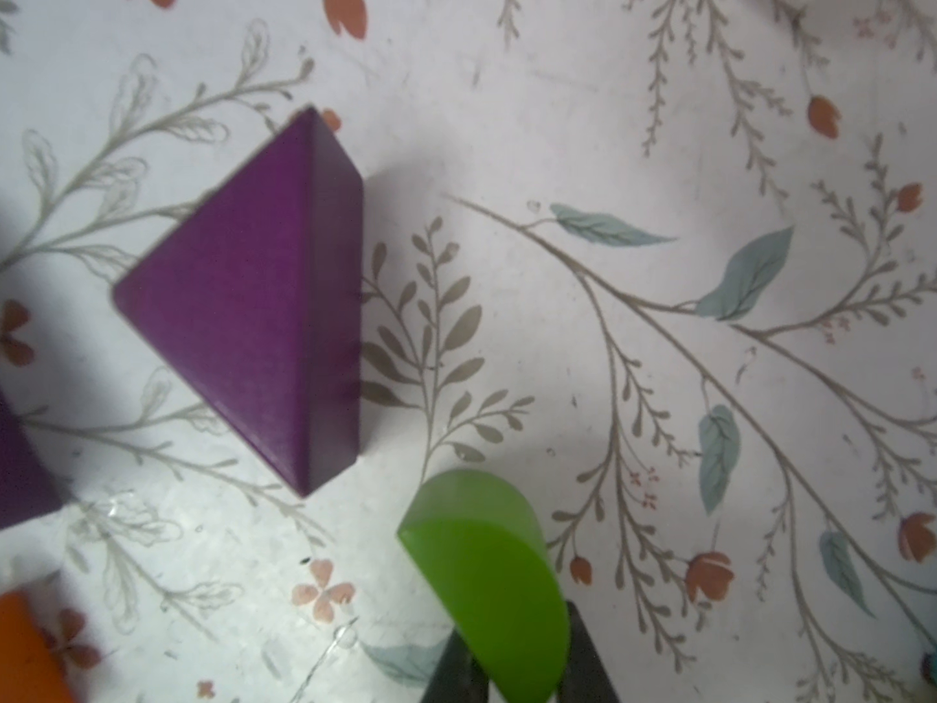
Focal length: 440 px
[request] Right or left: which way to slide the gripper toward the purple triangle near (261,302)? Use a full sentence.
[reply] With the gripper as reference, the purple triangle near (261,302) sits to the left.
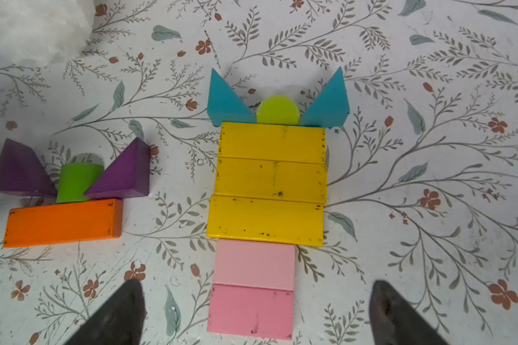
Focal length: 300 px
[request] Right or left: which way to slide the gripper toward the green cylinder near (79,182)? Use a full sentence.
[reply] With the gripper as reference, the green cylinder near (79,182) sits to the left.
